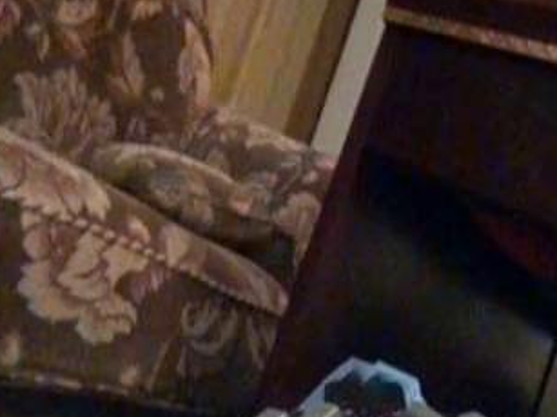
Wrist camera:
Pixel (200, 153) has a depth from the camera of 169 centimeters.
Along the camera's viewing axis, pixel (552, 113) is 57 centimeters out.
The estimated distance from pixel (151, 301) to pixel (146, 0) is 88 centimeters.
Along the camera's viewing axis, pixel (227, 225) is 127 centimeters out.
Seen from the camera, pixel (151, 301) lies at a depth of 92 centimeters.
